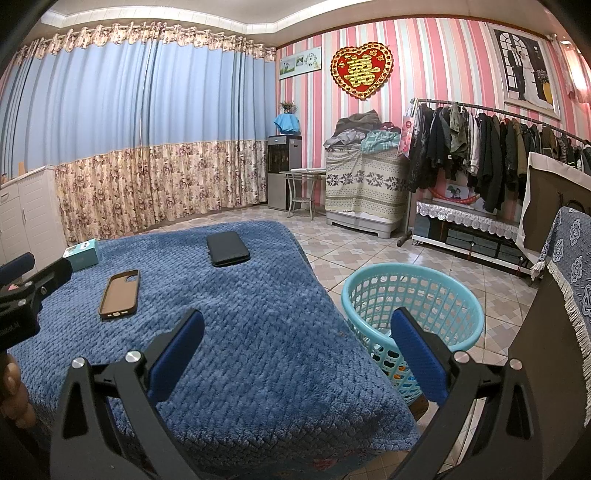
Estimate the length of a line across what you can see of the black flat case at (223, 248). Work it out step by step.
Actual size ≈ 8.3 cm
Opposite edges: (208, 252), (245, 244)
Apparent size = √((245 - 208)² + (252 - 244)²) = 38 px
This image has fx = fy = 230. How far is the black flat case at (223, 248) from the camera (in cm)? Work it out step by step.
Distance from the camera = focal length × actual size / apparent size = 230 × 8.3 / 38 = 50.2 cm
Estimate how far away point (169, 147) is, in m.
2.15
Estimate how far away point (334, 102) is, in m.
2.43
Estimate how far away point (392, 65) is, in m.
1.79
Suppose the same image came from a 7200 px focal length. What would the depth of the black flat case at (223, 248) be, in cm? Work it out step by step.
Distance from the camera = focal length × actual size / apparent size = 7200 × 8.3 / 38 = 1572.6 cm
